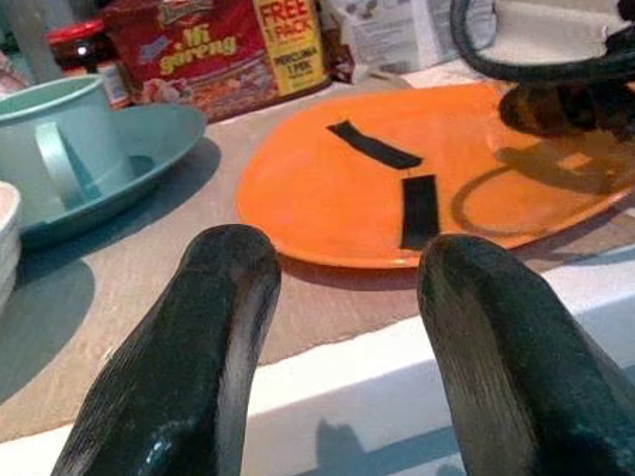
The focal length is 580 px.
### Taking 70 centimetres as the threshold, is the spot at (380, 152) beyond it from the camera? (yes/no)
No

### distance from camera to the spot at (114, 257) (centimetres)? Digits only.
31.7

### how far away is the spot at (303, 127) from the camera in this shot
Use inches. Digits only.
15.6

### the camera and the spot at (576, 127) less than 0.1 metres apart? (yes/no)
No

